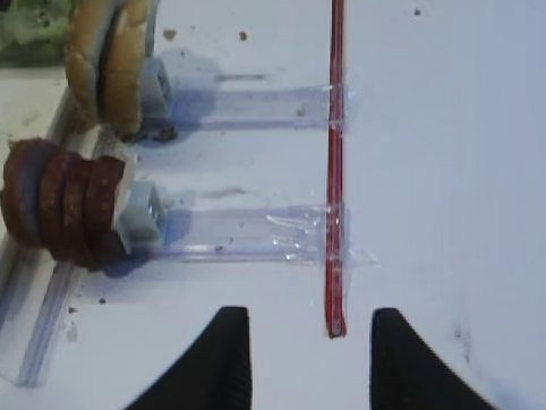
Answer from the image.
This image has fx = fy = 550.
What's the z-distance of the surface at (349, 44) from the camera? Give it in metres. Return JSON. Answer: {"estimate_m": 0.448}
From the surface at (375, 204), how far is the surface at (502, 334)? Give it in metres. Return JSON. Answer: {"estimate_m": 0.110}
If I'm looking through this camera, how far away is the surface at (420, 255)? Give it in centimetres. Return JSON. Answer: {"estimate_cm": 33.2}
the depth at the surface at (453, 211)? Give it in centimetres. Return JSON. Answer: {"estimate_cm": 34.7}
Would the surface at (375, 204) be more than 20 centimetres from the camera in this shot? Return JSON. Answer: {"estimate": true}
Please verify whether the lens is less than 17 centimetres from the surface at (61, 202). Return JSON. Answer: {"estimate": false}
